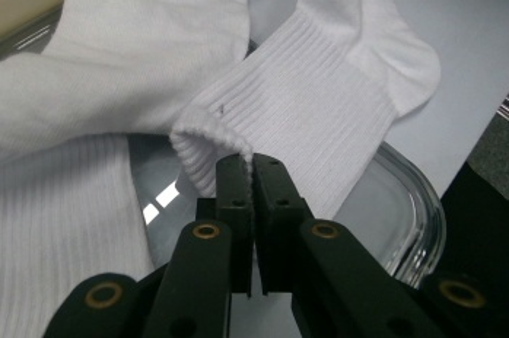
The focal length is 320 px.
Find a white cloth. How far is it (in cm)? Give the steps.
Pixel: (305, 105)
Edge pixels: (255, 51), (366, 163)
Size in the image = √((366 - 255)² + (163 - 51)²) = 158 px
Actual size ≈ 6.5 cm
Depth = focal length × actual size / size in the image = 320 × 6.5 / 158 = 13.2 cm
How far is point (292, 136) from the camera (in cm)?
12.3
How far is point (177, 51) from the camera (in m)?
0.11
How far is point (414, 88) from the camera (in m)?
0.15
